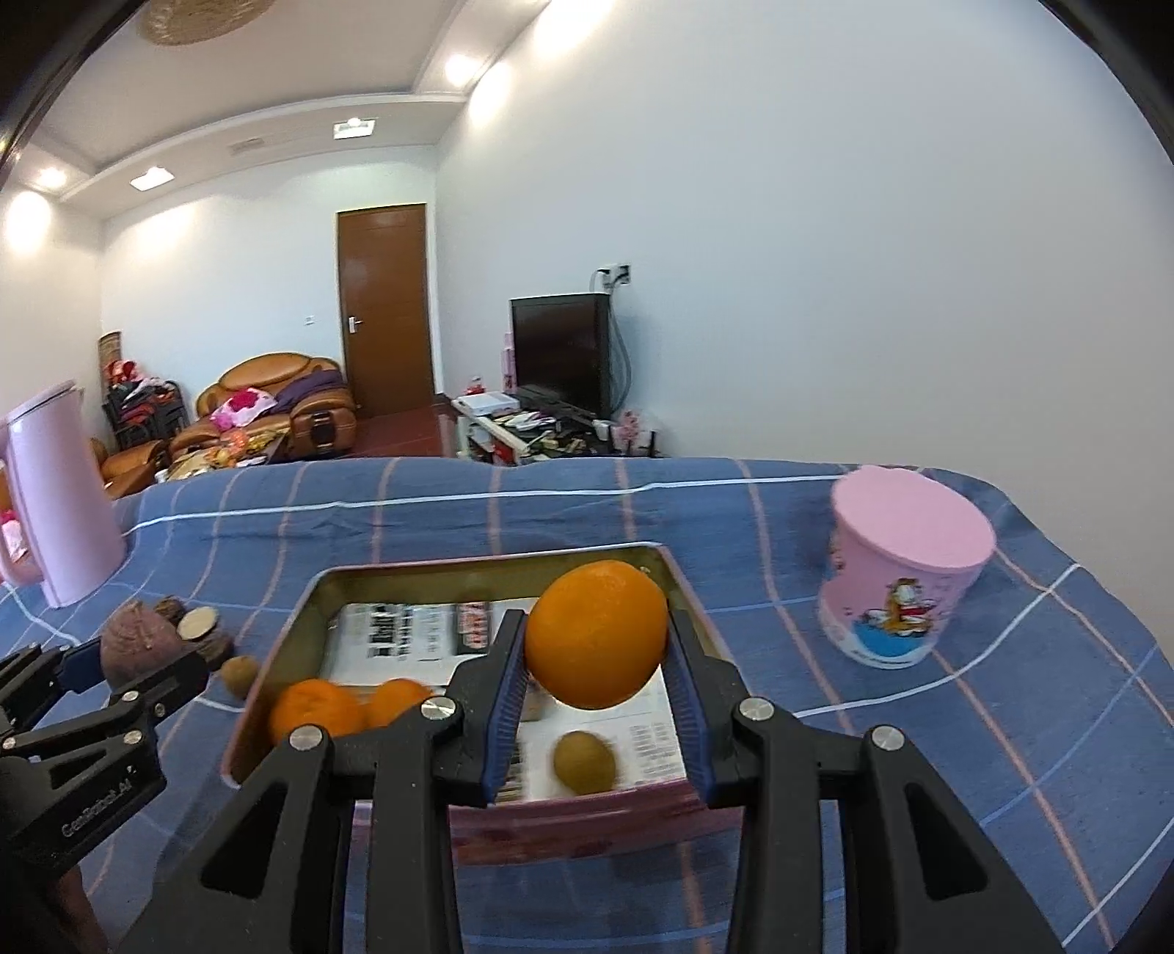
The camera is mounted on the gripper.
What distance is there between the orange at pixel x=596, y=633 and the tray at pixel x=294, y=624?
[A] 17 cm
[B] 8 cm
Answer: A
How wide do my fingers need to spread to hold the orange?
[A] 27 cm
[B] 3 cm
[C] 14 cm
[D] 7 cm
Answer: B
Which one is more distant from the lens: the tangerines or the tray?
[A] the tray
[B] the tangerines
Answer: A
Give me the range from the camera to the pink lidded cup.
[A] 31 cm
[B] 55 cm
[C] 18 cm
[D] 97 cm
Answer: C
